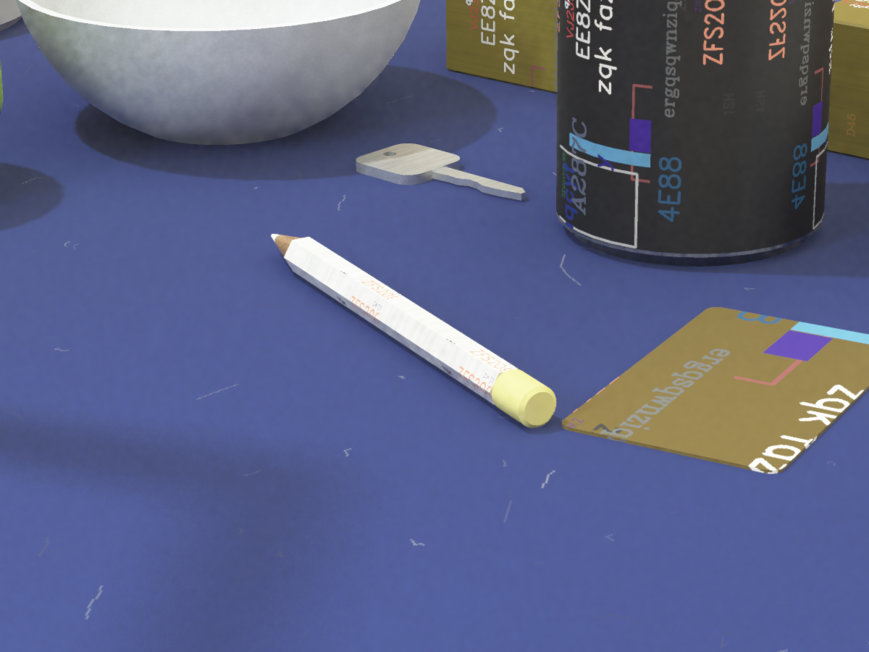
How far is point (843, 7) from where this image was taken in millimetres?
753

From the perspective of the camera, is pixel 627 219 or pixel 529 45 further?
pixel 529 45

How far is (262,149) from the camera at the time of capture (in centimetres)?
76.3

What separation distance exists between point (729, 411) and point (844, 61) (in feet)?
0.674

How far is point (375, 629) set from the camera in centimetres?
47.6

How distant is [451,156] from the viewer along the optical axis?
2.443ft

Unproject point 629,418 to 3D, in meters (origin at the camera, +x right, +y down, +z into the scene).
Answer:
(0.045, 0.021, 0.566)

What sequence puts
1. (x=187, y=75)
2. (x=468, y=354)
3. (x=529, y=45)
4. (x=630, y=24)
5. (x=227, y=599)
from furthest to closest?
(x=529, y=45)
(x=187, y=75)
(x=630, y=24)
(x=468, y=354)
(x=227, y=599)

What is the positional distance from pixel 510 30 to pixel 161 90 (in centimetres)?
13.9

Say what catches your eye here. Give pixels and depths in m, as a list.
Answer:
- card (733, 390): 0.581 m
- key (428, 168): 0.734 m

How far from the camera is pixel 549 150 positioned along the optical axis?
75.9cm

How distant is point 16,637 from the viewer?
47.4cm

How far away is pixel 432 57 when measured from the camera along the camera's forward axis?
2.823ft

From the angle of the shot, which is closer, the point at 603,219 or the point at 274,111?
the point at 603,219

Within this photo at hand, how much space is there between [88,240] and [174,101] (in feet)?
0.227

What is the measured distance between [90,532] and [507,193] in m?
0.234

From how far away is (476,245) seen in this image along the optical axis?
2.229ft

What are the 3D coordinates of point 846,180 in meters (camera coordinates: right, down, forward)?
(0.121, -0.043, 0.729)
